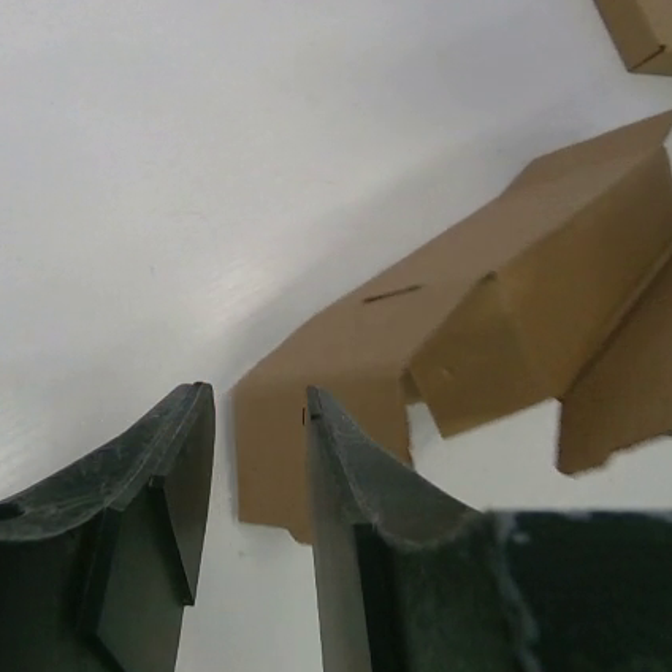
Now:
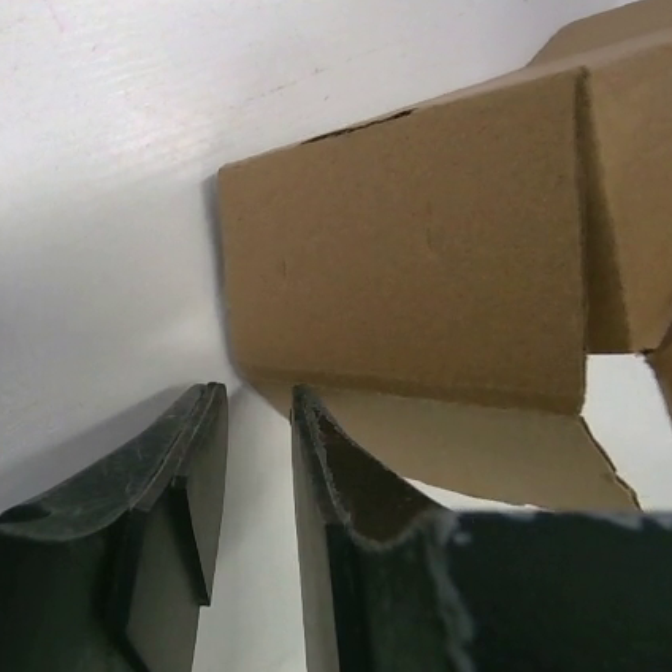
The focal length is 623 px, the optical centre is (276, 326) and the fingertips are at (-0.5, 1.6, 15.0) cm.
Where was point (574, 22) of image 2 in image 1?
[539, 158]
